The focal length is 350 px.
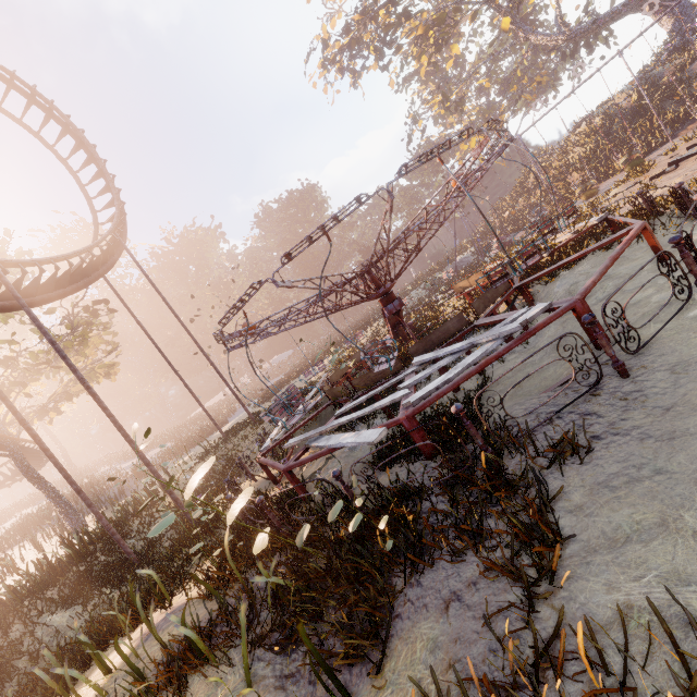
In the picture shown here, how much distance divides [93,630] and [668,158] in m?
28.5

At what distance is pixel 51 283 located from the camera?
12750 mm

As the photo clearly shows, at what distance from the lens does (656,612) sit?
1866 millimetres

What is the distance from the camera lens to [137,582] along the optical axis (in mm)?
10047

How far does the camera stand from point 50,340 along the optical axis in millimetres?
10242

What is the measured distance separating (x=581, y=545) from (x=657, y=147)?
30939 millimetres

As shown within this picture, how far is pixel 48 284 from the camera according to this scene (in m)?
12.8

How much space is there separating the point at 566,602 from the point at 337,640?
2718mm

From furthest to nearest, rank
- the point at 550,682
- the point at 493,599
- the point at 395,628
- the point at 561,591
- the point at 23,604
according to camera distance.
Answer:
1. the point at 23,604
2. the point at 395,628
3. the point at 493,599
4. the point at 561,591
5. the point at 550,682

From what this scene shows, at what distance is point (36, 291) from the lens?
1202cm

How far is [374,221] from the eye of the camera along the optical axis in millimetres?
72812

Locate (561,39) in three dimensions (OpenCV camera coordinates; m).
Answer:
(17.21, -24.96, 28.17)

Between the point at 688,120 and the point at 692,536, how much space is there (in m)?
32.3

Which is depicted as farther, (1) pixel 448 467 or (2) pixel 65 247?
(2) pixel 65 247

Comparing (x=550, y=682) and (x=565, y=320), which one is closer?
(x=550, y=682)

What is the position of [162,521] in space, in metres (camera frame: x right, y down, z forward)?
(-2.18, 2.03, 4.09)

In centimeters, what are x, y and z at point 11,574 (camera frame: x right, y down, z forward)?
(-1685, 1130, 1742)

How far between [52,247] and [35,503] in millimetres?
41235

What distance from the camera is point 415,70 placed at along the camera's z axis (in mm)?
52938

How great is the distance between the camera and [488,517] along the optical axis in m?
3.97

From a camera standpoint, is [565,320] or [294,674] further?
[565,320]

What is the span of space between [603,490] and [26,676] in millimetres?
12373

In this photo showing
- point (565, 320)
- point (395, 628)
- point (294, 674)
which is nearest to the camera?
point (395, 628)
